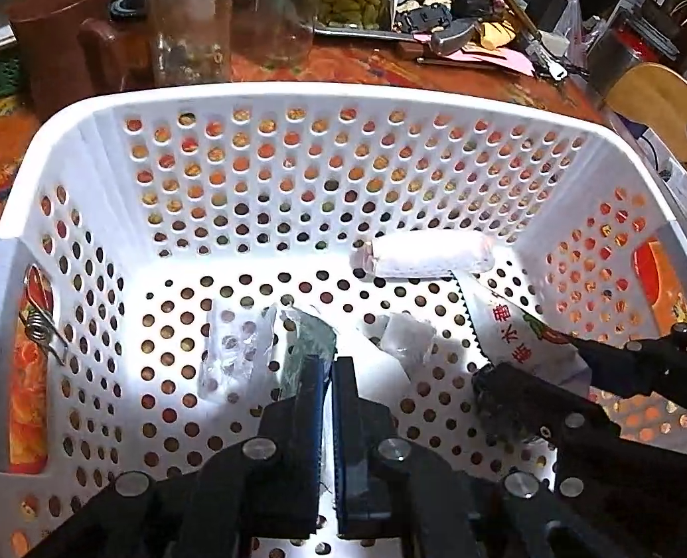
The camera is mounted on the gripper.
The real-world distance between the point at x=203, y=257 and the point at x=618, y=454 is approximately 21.8 cm.
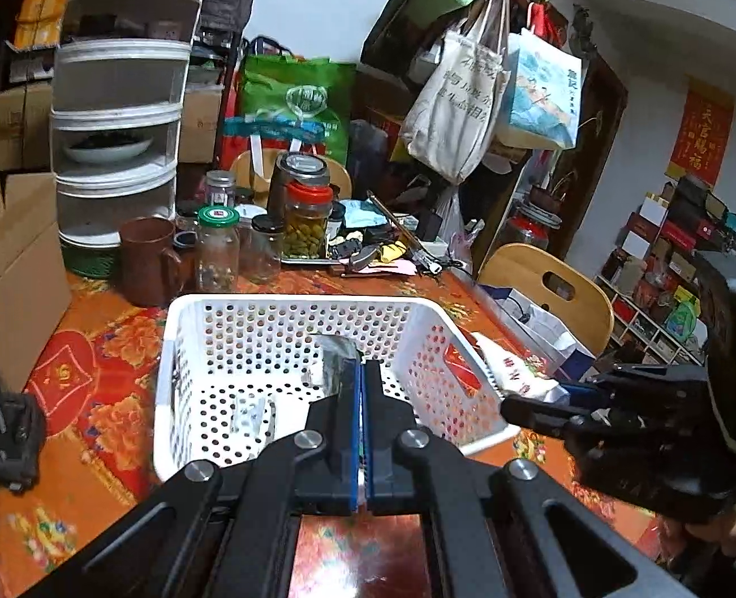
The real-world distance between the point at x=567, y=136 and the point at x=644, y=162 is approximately 238.2 cm.
